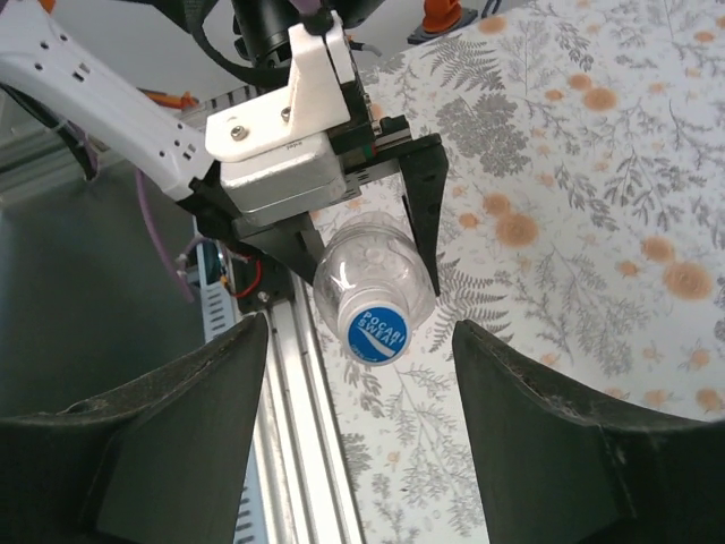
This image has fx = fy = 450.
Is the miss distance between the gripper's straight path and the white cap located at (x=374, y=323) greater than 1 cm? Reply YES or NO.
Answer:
YES
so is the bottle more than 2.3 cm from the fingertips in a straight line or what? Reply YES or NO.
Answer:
YES
